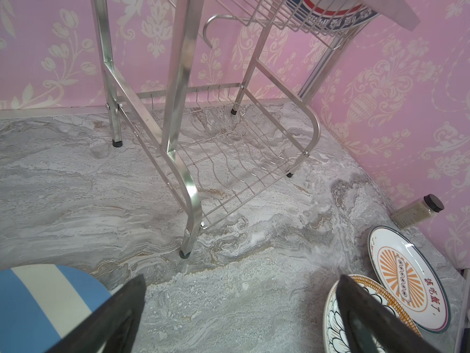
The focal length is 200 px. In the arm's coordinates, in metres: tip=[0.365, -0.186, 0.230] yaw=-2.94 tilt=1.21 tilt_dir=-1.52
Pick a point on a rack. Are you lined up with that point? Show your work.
Rack: pixel (220, 152)
Spot straight below the gripper: (174, 332)
Gap right in the picture ≈ 0.039 m
Gap up in the picture ≈ 0.312 m
Picture right, in the arm's axes = (cos(yaw), sin(yaw)) = (cos(-2.94), sin(-2.94)) = (-0.980, -0.200)
Picture up, in the arm's axes = (-sin(yaw), cos(yaw)) = (0.200, -0.980)
Move = gap right × picture right + gap up × picture up = 0.039 × (-0.980, -0.200) + 0.312 × (0.200, -0.980) = (0.024, -0.314) m
Target = tip + move = (0.365, -0.186) + (0.024, -0.314) = (0.389, -0.500) m
Length of the move = √(0.024² + (-0.314)²) = 0.315 m
Lined up (within 0.02 m)? 0.315 ≥ 0.02, so no
